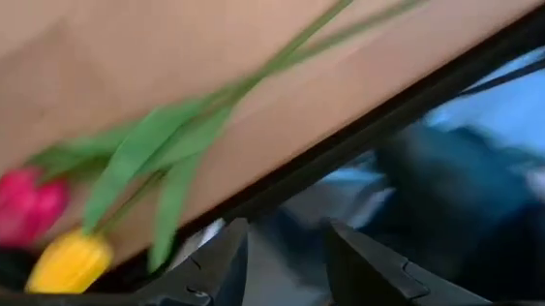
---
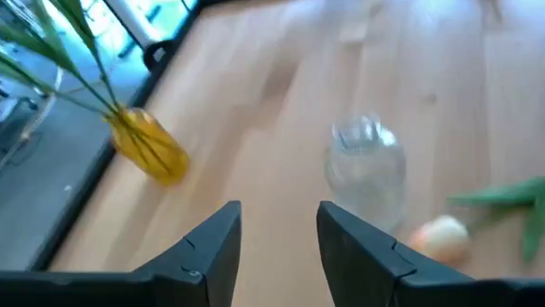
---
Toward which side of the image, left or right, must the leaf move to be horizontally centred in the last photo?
Left.

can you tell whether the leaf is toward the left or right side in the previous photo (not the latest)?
Left.

